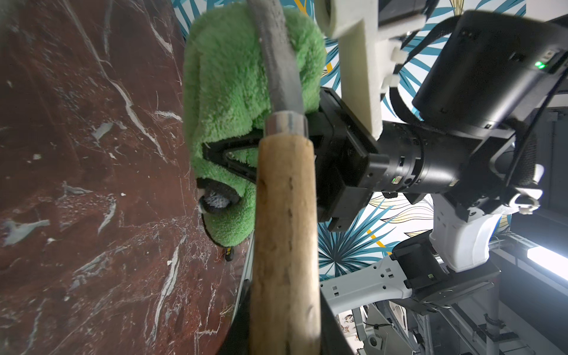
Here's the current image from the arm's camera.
Guess how far pixel (195, 135) is from the lens.
a. 12 cm b. 8 cm c. 5 cm d. 3 cm
Answer:
a. 12 cm
How far would I have to move to get from pixel (195, 135) to pixel (453, 149) in a straight line?
a. 5 cm b. 10 cm c. 19 cm
Answer:
c. 19 cm
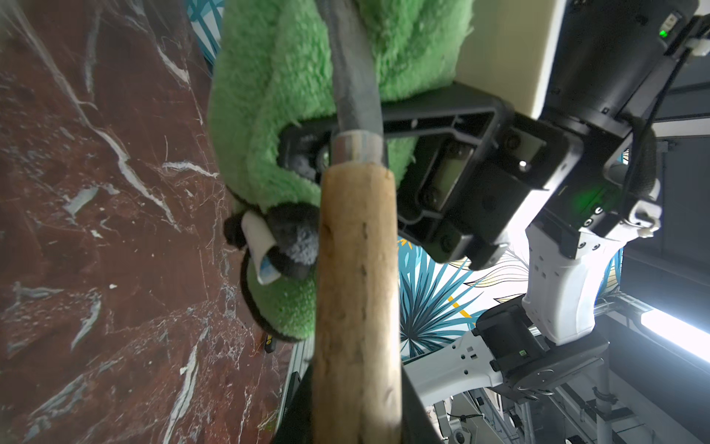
Guess how far the green rag seen at (276, 76) is from the lens.
a. 4 cm b. 23 cm c. 13 cm d. 7 cm
Answer:
d. 7 cm
How far would I have to move to get from pixel (419, 128) to the green rag seen at (276, 76) in a straight line?
a. 5 cm b. 19 cm c. 10 cm d. 37 cm
Answer:
a. 5 cm
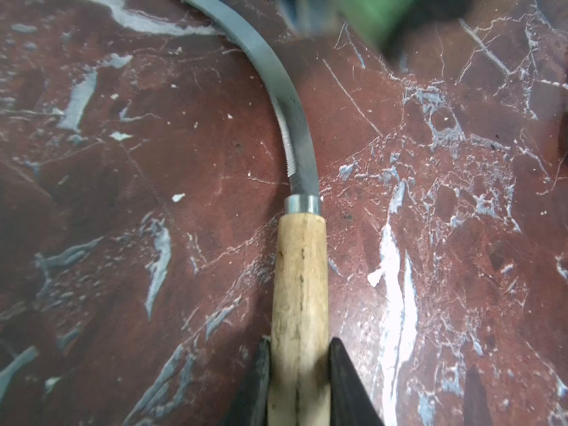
Guess how far the small sickle seen at (300, 265) is from the lens.
a. 15 cm b. 24 cm c. 9 cm
Answer:
c. 9 cm
How far would I have to move to get from the small sickle seen at (300, 265) to pixel (17, 226) in a straight line?
a. 12 cm b. 7 cm
Answer:
a. 12 cm
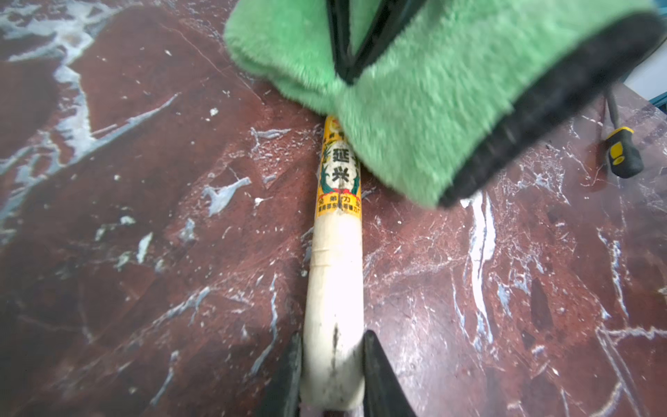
Guess how far the green fuzzy rag seen at (414, 108) is from the lens.
a. 5 cm b. 9 cm
Answer:
b. 9 cm
How far would I have to move to get from the small sickle seen at (334, 289) to pixel (116, 67) in a straight line?
a. 17 cm b. 11 cm
Answer:
a. 17 cm
